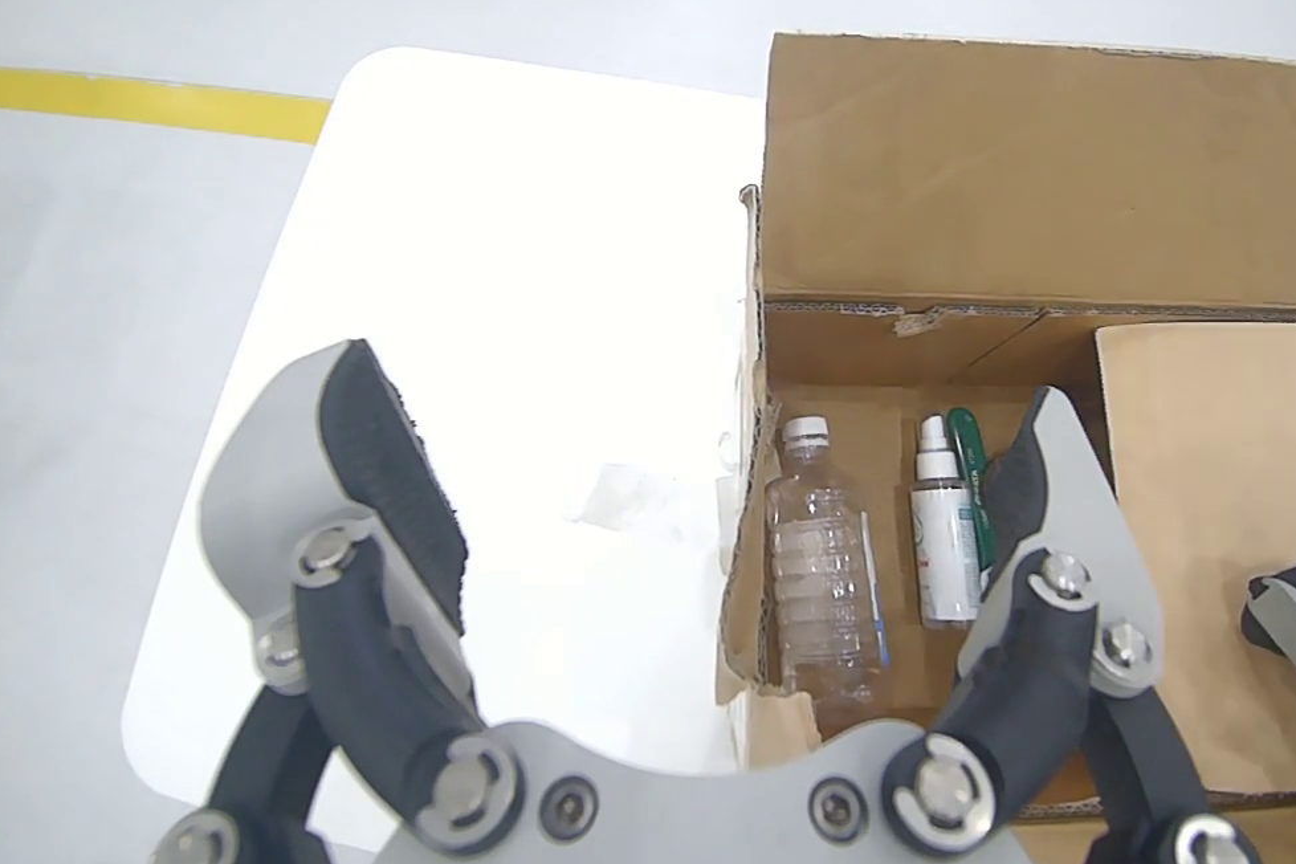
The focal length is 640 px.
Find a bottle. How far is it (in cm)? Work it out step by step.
Location: (941, 509)
Opposite edges: (931, 415), (954, 624)
Apparent size = √((954 − 931)² + (624 − 415)²) = 210 px
True size ≈ 13.7 cm
Depth = focal length × true size / apparent size = 640 × 13.7 / 210 = 41.8 cm
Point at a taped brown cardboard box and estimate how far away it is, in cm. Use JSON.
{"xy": [977, 223], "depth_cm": 29.8}
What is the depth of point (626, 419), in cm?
46.3
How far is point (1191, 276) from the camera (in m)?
0.31
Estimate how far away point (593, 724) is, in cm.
41.0
